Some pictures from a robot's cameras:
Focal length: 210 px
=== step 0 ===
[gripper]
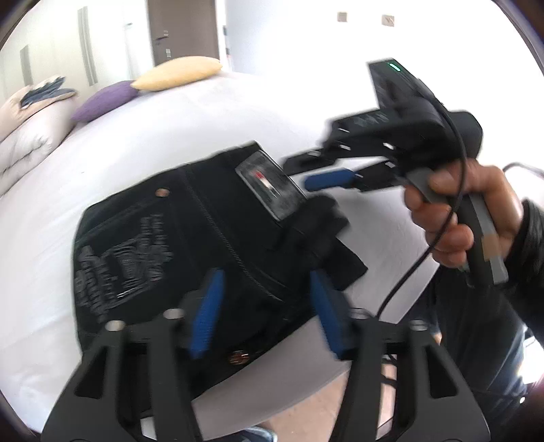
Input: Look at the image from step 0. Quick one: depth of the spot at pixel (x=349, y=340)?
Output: 6.1 cm
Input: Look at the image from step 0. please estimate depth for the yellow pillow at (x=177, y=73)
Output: 59.9 cm
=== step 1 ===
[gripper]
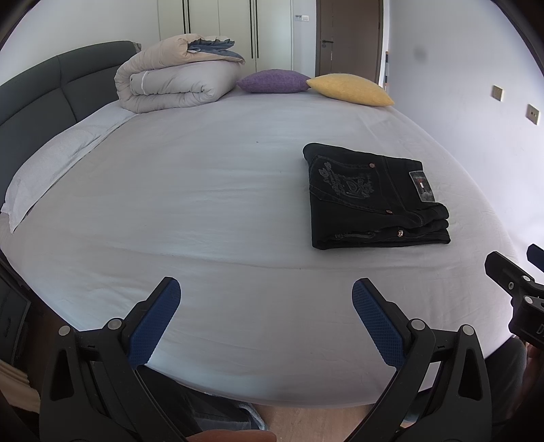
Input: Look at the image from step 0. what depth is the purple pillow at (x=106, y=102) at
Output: 57.8 cm
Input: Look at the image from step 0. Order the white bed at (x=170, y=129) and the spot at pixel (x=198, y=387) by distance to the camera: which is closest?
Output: the spot at pixel (x=198, y=387)
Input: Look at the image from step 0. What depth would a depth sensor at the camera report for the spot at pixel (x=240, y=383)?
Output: 9.4 cm
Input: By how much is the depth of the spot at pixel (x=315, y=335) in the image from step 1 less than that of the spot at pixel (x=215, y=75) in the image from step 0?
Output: 50.6 cm
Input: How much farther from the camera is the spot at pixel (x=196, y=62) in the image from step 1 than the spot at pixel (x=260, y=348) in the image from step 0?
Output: 69.4 cm
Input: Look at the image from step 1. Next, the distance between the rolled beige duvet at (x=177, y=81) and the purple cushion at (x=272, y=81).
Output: 47.9 cm
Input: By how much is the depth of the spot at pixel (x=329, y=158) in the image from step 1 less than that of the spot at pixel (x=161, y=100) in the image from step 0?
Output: 13.8 cm
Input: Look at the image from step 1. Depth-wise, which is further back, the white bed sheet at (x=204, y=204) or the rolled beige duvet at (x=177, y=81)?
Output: the rolled beige duvet
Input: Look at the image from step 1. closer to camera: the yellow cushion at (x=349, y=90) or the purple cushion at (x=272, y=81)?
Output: the yellow cushion
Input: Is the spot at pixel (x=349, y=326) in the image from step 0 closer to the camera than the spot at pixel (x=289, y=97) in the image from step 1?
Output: yes
